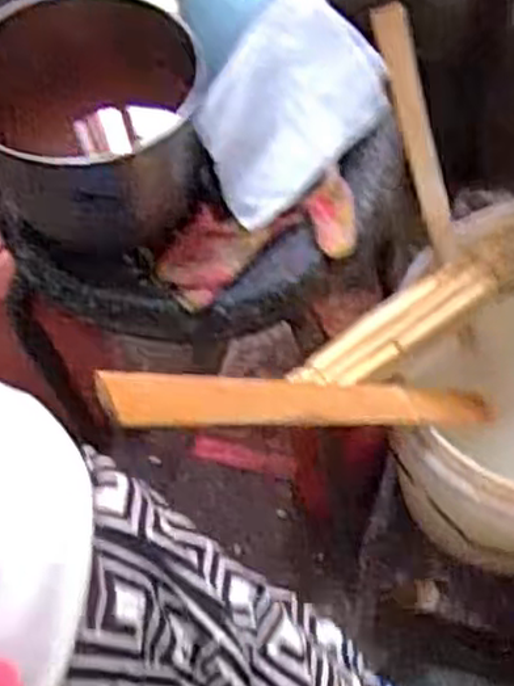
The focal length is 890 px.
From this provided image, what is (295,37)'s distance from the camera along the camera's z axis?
0.64 m

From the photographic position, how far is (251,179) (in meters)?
0.60

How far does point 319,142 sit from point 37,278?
214mm

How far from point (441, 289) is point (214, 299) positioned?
160mm

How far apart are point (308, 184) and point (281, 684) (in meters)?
0.41

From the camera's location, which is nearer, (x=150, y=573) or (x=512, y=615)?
(x=150, y=573)

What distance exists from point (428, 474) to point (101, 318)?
26.2 cm

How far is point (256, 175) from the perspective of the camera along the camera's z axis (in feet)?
1.97

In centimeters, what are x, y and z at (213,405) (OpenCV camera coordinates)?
(-2.3, 3.4, 47.9)

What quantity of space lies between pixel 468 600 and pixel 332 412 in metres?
0.36

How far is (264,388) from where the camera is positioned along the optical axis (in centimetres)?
51.3

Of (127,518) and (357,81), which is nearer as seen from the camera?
(127,518)

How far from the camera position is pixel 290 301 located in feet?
1.95

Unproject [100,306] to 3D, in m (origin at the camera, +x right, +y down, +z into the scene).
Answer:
(-0.105, -0.023, 0.624)

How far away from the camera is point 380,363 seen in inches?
23.72

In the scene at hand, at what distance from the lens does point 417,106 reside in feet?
2.35

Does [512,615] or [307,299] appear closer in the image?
[307,299]

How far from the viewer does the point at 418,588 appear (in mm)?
804

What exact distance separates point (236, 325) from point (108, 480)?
0.35 m

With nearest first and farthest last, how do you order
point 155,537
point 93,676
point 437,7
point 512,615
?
point 93,676, point 155,537, point 512,615, point 437,7

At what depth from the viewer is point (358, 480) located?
33.43 inches

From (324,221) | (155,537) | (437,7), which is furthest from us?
(437,7)

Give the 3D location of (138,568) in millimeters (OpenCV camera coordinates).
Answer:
(-33, 62, 243)
